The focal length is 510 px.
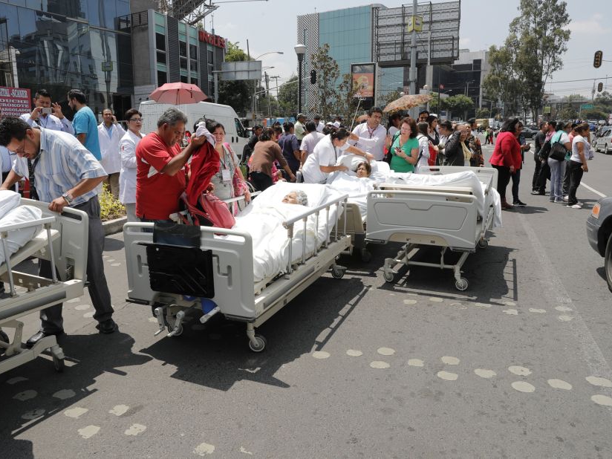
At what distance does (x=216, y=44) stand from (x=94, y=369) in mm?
47301

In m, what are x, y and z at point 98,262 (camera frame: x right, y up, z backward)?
(-1.85, -0.29, -4.49)

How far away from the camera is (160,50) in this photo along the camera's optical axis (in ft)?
123

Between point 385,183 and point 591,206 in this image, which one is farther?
point 591,206

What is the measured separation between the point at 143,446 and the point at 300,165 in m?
9.02

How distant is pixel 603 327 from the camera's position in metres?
4.81

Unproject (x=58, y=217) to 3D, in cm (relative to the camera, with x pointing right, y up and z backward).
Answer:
(-197, 10, -399)

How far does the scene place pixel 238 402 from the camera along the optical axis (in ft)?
11.3

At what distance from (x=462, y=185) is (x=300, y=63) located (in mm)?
13575

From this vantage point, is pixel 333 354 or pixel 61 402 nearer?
pixel 61 402

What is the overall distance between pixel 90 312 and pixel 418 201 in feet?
12.1

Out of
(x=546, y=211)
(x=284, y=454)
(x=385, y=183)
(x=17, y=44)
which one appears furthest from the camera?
(x=17, y=44)

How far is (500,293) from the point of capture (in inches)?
226

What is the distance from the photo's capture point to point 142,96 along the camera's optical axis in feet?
118

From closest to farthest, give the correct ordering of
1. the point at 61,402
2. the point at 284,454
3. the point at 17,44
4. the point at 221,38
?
the point at 284,454 → the point at 61,402 → the point at 17,44 → the point at 221,38

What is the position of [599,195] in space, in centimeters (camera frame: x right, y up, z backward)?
(733, 85, -1319)

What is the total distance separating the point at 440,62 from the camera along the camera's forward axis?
1875 inches

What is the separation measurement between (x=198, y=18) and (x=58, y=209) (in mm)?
47799

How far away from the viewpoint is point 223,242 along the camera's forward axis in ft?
12.7

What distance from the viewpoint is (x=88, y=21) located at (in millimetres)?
30520

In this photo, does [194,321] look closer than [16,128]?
No

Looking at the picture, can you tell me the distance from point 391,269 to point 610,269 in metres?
2.39

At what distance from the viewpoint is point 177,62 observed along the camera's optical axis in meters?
40.5
